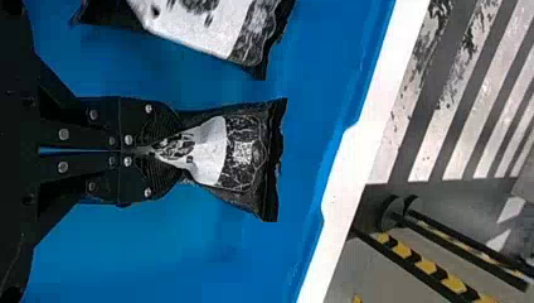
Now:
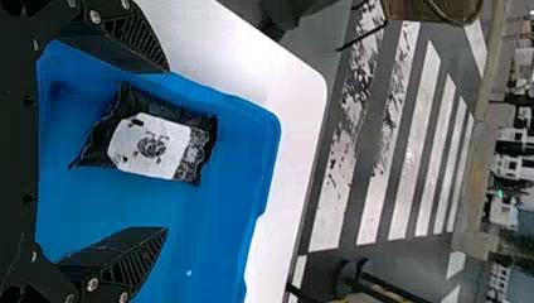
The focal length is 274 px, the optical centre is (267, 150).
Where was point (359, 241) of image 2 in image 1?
[411, 178]
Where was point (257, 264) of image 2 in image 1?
[327, 192]
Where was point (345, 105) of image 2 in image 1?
hidden
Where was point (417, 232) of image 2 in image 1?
[476, 174]
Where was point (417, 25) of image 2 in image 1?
out of view
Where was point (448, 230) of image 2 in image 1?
[513, 175]
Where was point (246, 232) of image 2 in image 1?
[328, 150]
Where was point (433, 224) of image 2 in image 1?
[497, 167]
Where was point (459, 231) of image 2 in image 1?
[525, 177]
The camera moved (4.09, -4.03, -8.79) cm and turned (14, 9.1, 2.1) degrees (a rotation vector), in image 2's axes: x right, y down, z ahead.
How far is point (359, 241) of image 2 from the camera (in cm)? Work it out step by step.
Same point in image 1: (411, 178)
Lens distortion: small
With the camera's turn undone = (411, 178) rotated by (-14, -9.1, -2.1) degrees = (367, 240)
Shift in x = 367 − 359 = 8 px, too small to triangulate
Estimated depth ≈ 243.1 cm
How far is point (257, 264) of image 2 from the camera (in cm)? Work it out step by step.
Same point in image 1: (327, 192)
Lens distortion: small
With the camera's turn undone = (327, 192) rotated by (-14, -9.1, -2.1) degrees = (288, 261)
Shift in x = 288 − 257 = 31 px
Pixels from centre = 288 − 267 = 21 px
Depth = (focal length × move right − pixels from centre × move ahead) / shift = (274 × 4.09 − 21 × (-8.79)) / 31 = (1120.66 − (-184.59)) / 31 = 1305.25 / 31 = 42.1 cm
